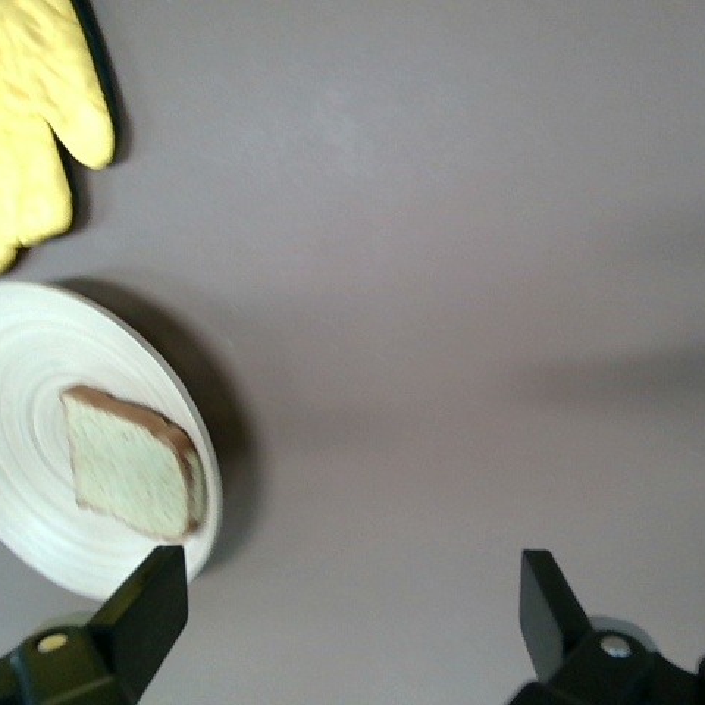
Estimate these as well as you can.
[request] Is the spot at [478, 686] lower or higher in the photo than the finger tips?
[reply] The spot at [478, 686] is lower in the photo.
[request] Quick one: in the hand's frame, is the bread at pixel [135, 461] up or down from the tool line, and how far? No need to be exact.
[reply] The up/down offset of the bread at pixel [135, 461] from the tool axis, in the end effector's frame, is 6 centimeters down.
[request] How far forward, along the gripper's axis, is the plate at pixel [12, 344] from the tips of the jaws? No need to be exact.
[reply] Still 32 centimeters.
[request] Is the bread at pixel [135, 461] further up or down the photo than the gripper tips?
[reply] The bread at pixel [135, 461] is further up in the photo.
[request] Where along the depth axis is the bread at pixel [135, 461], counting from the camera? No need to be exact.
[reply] The bread at pixel [135, 461] sits about 45 centimeters away.
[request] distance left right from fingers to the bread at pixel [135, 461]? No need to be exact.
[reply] Looks like 19 centimeters left.
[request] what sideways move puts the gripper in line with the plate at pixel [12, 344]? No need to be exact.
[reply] I'd say 31 centimeters left.
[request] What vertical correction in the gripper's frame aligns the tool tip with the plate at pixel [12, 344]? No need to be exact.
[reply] In gripper coordinates, the vertical correction needed to align with the plate at pixel [12, 344] is 3 centimeters up.
